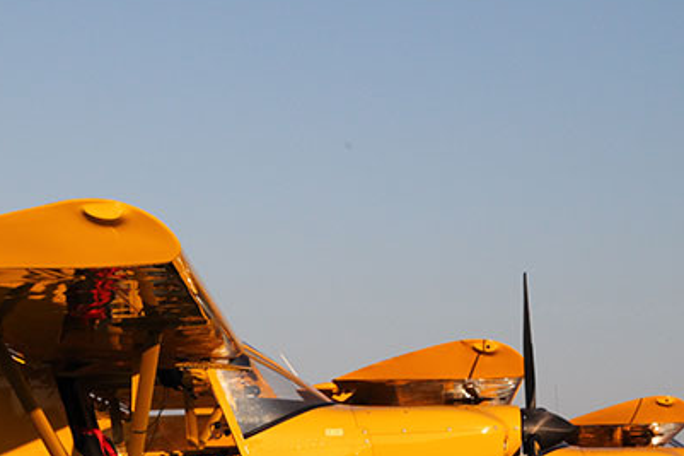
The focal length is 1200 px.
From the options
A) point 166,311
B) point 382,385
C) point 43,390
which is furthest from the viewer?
point 382,385

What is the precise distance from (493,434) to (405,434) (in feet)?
2.63

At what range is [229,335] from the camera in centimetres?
939

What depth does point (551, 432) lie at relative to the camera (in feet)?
35.7

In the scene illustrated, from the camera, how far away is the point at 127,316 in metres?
8.50

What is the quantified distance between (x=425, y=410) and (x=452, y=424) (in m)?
0.28

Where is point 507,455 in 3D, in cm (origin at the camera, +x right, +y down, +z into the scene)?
(144, 197, 1031)

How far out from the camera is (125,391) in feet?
34.8

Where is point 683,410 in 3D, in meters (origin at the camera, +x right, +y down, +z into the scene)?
(4.74, 2.54, 16.45)

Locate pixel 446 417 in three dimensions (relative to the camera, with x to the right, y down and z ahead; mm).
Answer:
(896, 1632, 10243)

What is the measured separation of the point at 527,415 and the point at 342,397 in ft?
13.0

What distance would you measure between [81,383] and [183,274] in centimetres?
298

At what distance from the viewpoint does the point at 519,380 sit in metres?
13.6

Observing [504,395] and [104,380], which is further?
[504,395]

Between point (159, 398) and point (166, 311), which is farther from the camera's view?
point (159, 398)

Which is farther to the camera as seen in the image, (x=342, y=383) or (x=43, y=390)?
(x=342, y=383)

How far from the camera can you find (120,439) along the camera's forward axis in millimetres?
10980

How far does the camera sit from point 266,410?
391 inches

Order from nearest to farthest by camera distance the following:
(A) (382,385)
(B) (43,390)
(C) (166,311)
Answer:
(C) (166,311) < (B) (43,390) < (A) (382,385)

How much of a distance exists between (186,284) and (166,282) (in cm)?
13

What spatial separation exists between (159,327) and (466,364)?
492 cm

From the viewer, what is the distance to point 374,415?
400 inches

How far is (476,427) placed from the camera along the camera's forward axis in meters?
10.2
